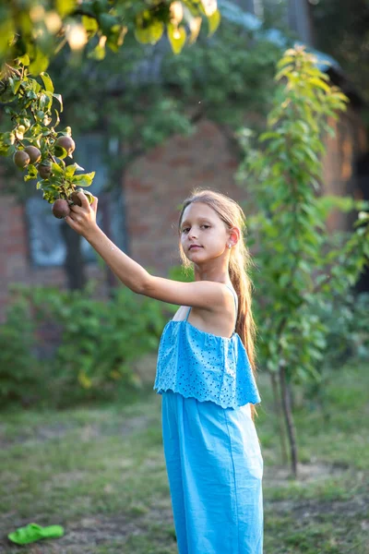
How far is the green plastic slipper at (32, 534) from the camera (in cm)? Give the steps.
Opposite edges: (7, 538), (62, 527)
True size across the view: about 28.9 cm
Size in the image = sqrt((62 - 7)^2 + (538 - 527)^2) = 56 px
Focal length: about 650 px
Depth = focal length * true size / size in the image = 650 * 28.9 / 56 = 335.4 cm
